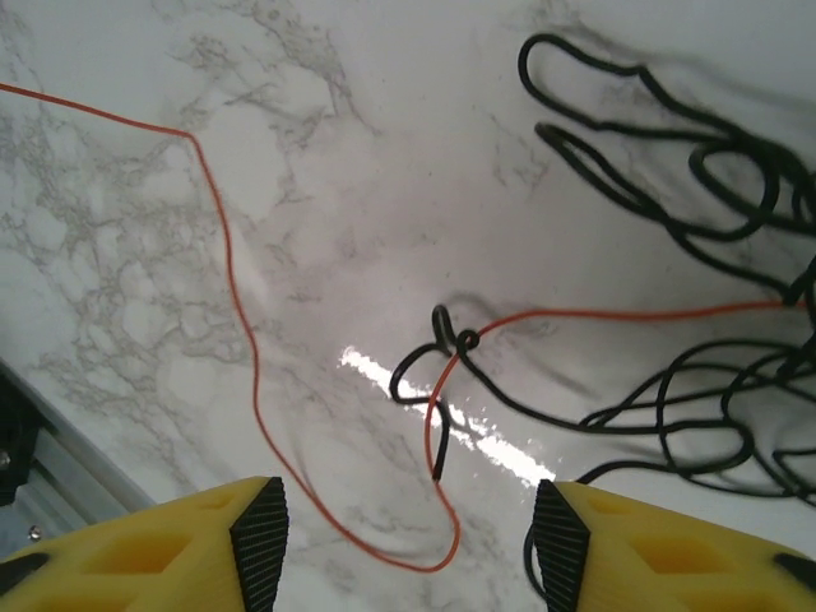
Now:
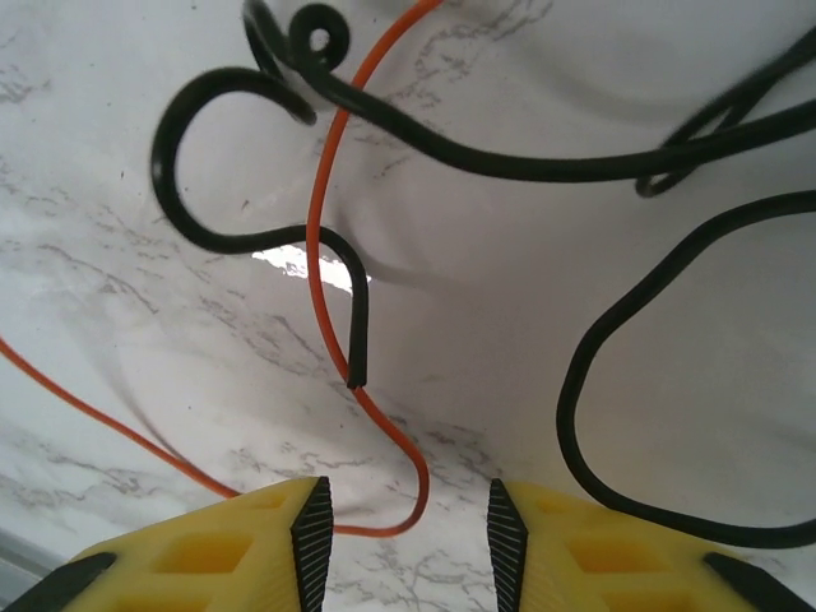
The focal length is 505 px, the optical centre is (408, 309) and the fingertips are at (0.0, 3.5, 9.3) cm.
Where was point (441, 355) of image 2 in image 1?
[482, 476]
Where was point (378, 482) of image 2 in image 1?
[431, 542]
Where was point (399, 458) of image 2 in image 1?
[447, 529]
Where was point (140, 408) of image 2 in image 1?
[305, 469]
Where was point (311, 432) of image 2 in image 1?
[400, 505]
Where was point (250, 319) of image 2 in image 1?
[384, 433]
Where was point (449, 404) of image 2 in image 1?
[481, 505]
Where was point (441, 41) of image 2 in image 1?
[507, 332]
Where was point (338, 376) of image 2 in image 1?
[426, 474]
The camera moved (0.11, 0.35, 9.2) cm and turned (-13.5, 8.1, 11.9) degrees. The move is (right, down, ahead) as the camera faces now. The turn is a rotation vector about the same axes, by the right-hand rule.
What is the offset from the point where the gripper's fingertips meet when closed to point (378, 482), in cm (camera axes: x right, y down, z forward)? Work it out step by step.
Same point in image 1: (431, 542)
Lens distortion: small
With the camera's turn undone = (431, 542) rotated by (13.5, -8.1, -11.9) degrees = (393, 408)
Shift in y = 408 - 482 = -74 px
Pixels from centre = 408 - 309 = 99 px
Depth = (focal length * move down - pixels from centre * move ahead) / shift = (505 * 0.35 - 99 * 9.2) / (-74) = (176.75 - 910.8) / (-74) = -734.05 / (-74) = 9.9 cm
Right of the camera = (x - centre x) * depth / focal length = (378 - 408) * 9.9 / 505 = -0.6 cm
Down from the camera = (y - centre y) * depth / focal length = (482 - 309) * 9.9 / 505 = 3.4 cm
Offset = (right, down, depth) - fingertips = (-0.6, 3.4, 9.9) - (0.0, 3.5, 9.3) = (-0.6, -0.1, 0.6) cm
Would closing now pinch that exact spot? maybe
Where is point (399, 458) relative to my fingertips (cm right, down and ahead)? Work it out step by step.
Same point in image 1: (447, 529)
Lens distortion: small
With the camera's turn undone = (447, 529) rotated by (13.5, -8.1, -11.9) degrees = (405, 394)
Shift in y = 394 - 458 = -64 px
Pixels from centre = 394 - 309 = 85 px
Depth = (focal length * move down - pixels from centre * move ahead) / shift = (505 * 0.35 - 85 * 9.2) / (-64) = (176.75 - 782) / (-64) = -605.25 / (-64) = 9.5 cm
Right of the camera = (x - centre x) * depth / focal length = (399 - 408) * 9.5 / 505 = -0.2 cm
Down from the camera = (y - centre y) * depth / focal length = (458 - 309) * 9.5 / 505 = 2.8 cm
Offset = (right, down, depth) - fingertips = (-0.2, 2.8, 9.5) - (0.0, 3.5, 9.3) = (-0.2, -0.7, 0.2) cm
Would closing now pinch that exact spot? yes
